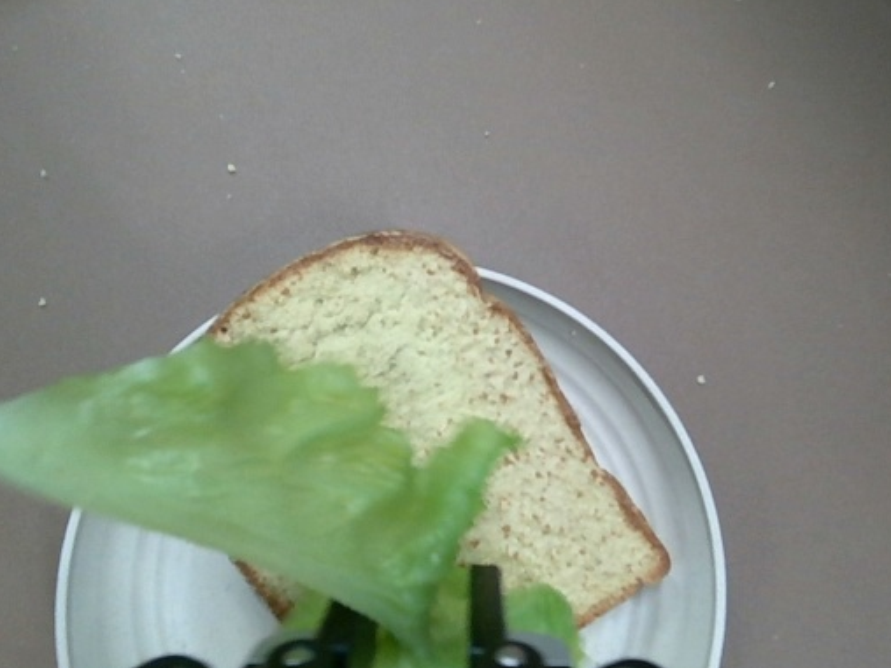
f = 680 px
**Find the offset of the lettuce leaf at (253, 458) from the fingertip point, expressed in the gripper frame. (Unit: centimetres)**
left 3.2 centimeters / up 4.4 centimeters / back 2.5 centimeters

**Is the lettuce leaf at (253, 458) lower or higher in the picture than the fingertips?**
higher

